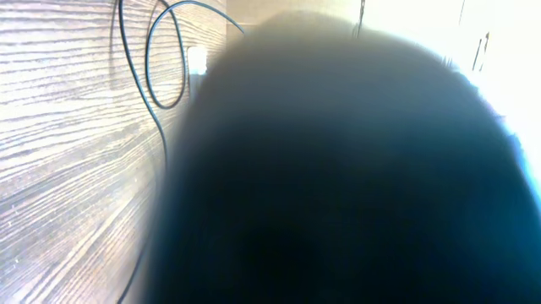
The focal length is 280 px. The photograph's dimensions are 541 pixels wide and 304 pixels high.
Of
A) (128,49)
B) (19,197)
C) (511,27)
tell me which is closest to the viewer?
(19,197)

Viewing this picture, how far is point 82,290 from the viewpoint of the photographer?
32.7cm

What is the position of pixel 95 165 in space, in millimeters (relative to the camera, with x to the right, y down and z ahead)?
(-215, 15, 335)

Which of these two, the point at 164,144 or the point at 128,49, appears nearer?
the point at 128,49

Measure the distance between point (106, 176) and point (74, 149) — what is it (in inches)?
2.67

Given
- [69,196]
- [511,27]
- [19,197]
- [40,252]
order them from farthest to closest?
1. [511,27]
2. [69,196]
3. [40,252]
4. [19,197]

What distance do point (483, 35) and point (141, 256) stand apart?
1.12 metres

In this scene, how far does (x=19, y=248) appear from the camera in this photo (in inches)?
9.63

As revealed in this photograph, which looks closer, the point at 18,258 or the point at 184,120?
the point at 18,258

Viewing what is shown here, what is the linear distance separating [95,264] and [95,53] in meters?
0.26

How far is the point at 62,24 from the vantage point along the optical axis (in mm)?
274

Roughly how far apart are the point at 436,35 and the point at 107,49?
3.114 feet

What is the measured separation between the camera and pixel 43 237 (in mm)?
268

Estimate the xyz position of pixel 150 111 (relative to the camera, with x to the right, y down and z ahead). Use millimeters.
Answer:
(-197, -67, 448)

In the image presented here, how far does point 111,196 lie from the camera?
1.210 ft

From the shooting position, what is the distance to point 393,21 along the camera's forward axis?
89.2 cm

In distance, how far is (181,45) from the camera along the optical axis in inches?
21.87

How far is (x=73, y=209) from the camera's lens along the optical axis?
11.98 inches

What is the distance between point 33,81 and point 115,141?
13.2 centimetres

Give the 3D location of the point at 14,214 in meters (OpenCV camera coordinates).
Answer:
(-0.225, 0.054, 0.238)

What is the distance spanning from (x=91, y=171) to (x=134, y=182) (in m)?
0.10

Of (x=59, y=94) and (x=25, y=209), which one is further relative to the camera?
(x=59, y=94)

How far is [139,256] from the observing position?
0.45m
